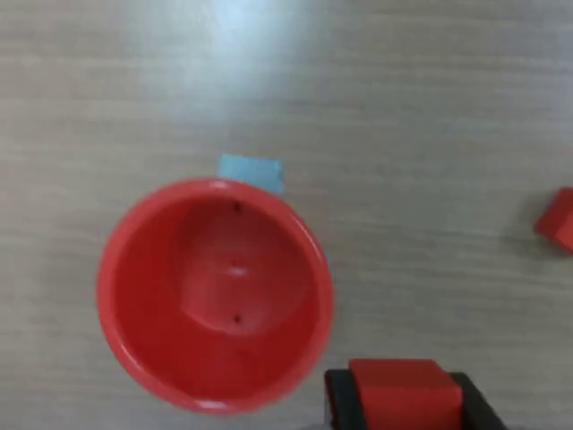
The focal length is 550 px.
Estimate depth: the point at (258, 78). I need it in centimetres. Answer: about 27.8 centimetres
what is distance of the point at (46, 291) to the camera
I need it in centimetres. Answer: about 30.1 centimetres
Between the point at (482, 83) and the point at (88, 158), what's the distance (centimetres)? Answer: about 20.4 centimetres
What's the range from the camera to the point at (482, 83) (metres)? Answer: about 0.271 metres
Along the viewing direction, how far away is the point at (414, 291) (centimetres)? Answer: about 28.8 centimetres
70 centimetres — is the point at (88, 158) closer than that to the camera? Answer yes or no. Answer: yes
